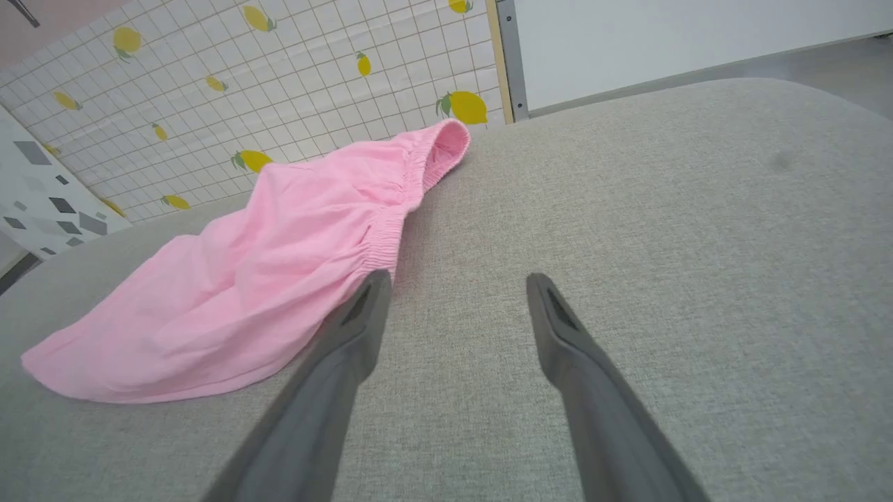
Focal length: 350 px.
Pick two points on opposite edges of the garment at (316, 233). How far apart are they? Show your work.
Actual size ≈ 33.5 cm
Endpoints: (101, 401), (460, 122)
Size in pixels = √((460 - 101)² + (401 - 122)²) = 455 px
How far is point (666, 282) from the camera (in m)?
0.18
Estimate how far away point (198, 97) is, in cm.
81.8
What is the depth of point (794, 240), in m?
0.18
